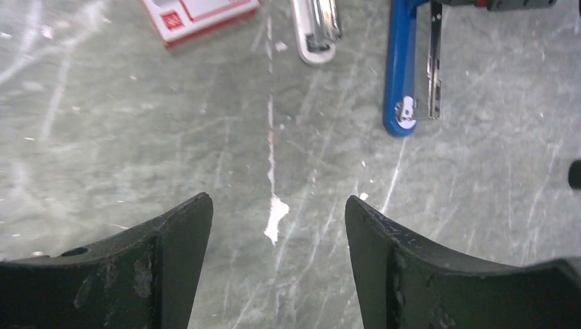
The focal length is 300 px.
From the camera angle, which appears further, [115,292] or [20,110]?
[20,110]

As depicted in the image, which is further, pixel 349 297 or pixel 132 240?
pixel 349 297

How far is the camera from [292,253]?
238 millimetres

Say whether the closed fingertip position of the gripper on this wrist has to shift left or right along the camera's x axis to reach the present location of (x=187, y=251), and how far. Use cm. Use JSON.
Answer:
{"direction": "left", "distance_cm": 3.3}

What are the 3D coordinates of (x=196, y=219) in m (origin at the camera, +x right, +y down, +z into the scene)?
(-0.039, 0.022, 0.123)

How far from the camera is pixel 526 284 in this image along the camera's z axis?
41 mm

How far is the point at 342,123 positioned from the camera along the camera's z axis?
9.77 inches

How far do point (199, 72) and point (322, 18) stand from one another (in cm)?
9.9

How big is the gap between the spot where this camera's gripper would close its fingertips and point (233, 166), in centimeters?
7.7

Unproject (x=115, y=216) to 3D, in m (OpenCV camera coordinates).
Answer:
(-0.113, 0.032, 0.189)

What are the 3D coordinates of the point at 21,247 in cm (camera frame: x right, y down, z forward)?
(-15.8, 4.8, 17.2)

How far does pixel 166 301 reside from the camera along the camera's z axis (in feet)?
0.312

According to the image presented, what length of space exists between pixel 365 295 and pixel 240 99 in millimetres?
156

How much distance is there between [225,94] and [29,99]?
0.114m

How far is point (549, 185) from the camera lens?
0.364m

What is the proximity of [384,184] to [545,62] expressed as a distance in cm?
27.0

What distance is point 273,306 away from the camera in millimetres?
235

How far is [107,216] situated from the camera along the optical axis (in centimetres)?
18.8

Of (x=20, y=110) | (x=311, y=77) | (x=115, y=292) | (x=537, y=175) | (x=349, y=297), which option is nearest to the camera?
(x=115, y=292)

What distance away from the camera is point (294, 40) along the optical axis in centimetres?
22.8

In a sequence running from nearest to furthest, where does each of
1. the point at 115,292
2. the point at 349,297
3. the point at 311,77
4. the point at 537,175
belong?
1. the point at 115,292
2. the point at 311,77
3. the point at 349,297
4. the point at 537,175

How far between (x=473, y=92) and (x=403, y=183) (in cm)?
12.8

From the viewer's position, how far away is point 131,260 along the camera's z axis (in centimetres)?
7.3

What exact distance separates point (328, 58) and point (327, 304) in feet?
0.671

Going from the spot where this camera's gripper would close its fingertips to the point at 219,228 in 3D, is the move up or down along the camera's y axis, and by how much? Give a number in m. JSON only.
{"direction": "down", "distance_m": 0.028}

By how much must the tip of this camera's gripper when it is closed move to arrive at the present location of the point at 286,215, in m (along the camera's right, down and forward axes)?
(0.003, 0.021, 0.085)
